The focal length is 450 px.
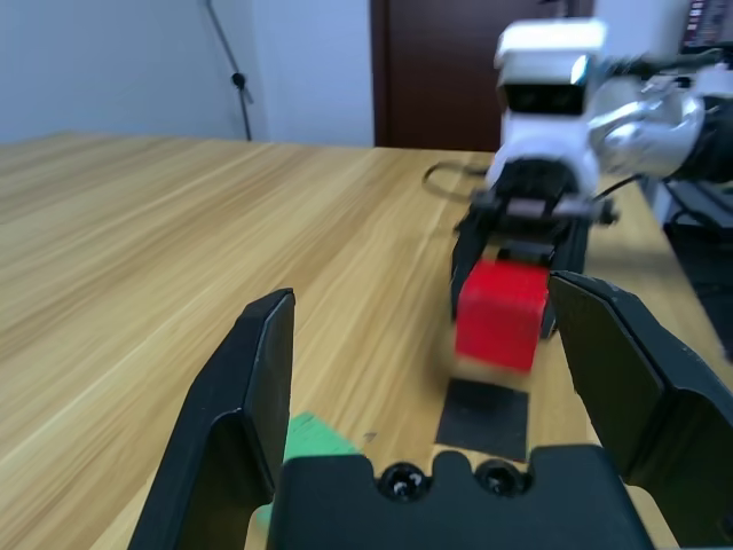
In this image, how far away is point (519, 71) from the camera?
217mm

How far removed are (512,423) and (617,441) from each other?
0.19 metres

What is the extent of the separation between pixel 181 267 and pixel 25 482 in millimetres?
224

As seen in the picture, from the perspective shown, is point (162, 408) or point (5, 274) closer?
point (162, 408)

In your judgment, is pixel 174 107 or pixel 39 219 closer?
pixel 39 219

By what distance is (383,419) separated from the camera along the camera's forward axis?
26.4 centimetres

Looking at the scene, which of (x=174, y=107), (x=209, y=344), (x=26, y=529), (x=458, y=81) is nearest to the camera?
(x=26, y=529)

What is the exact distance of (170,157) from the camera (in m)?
0.73

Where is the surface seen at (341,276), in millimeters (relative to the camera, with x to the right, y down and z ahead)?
(-25, -1, 404)

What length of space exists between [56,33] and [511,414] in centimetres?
138.1

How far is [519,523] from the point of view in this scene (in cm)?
5.1

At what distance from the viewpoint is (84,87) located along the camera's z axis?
3.934 feet

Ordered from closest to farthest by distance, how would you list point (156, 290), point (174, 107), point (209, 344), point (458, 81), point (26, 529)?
point (26, 529) < point (209, 344) < point (156, 290) < point (174, 107) < point (458, 81)

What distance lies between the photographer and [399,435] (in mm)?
255

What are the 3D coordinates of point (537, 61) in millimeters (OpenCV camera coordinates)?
(79, -102, 213)

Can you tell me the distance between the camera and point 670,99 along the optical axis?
1.003 feet

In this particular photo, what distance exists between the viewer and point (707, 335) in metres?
0.33

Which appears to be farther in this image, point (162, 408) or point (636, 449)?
point (162, 408)

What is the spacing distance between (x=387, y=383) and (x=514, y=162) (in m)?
0.16

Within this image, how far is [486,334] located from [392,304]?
0.469 feet

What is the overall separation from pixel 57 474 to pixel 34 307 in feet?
0.63

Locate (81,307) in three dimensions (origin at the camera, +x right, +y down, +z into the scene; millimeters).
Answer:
(-235, 24, 367)

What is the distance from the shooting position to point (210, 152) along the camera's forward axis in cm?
75.3
